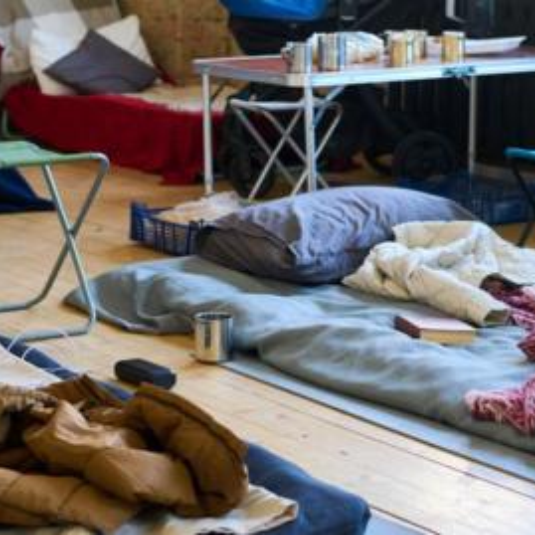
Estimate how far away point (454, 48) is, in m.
6.154
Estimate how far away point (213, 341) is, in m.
4.391
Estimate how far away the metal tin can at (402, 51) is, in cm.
609.4
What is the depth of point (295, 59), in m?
5.816
